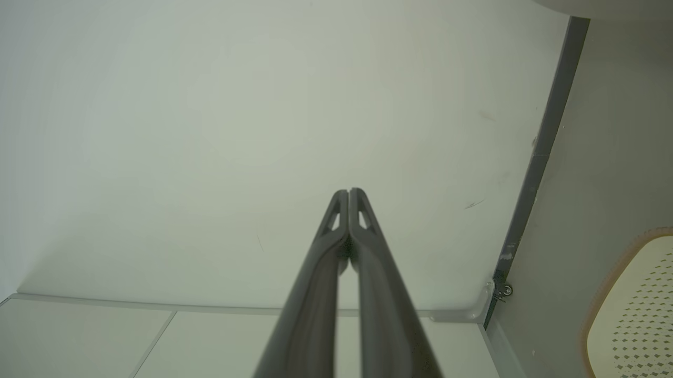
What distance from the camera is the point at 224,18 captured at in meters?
0.566

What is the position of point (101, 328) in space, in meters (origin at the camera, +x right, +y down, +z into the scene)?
(-0.917, 0.460, 0.971)

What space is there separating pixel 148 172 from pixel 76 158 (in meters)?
0.221

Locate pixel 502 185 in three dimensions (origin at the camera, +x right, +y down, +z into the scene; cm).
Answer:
(49.2, -7.3, 77.2)

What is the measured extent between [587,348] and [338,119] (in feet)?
2.246

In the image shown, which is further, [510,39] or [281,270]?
[281,270]

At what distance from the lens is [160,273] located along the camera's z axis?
1.007 metres

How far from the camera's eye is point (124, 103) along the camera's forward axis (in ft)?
2.189

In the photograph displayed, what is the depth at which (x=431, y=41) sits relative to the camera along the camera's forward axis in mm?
585

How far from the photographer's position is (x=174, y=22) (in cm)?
56.9

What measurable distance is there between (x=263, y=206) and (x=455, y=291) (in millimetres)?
797

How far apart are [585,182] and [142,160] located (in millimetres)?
1186

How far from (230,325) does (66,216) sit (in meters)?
0.694

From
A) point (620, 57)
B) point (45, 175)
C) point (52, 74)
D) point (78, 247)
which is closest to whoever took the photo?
point (620, 57)

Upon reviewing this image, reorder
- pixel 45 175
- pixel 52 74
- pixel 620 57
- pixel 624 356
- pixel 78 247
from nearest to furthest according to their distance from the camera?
pixel 624 356 → pixel 620 57 → pixel 52 74 → pixel 45 175 → pixel 78 247

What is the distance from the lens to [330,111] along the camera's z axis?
0.673 m

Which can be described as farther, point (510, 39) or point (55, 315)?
point (55, 315)

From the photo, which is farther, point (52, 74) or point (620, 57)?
point (52, 74)

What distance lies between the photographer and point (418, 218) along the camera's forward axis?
84.3 centimetres

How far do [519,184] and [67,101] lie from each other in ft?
4.246

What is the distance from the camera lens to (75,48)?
596mm

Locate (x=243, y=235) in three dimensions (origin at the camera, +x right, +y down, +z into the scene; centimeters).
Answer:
(-32.5, 8.9, 89.7)

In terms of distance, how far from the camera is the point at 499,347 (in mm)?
940
